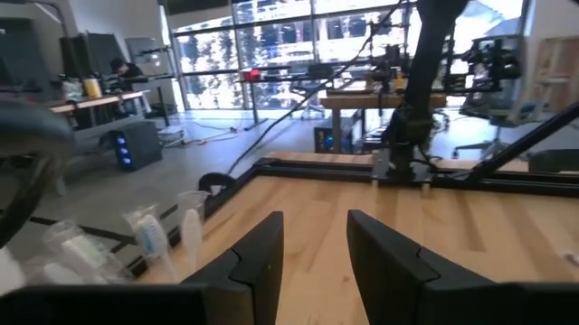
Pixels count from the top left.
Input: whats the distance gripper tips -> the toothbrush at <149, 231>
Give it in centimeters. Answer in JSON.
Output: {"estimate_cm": 17.5}
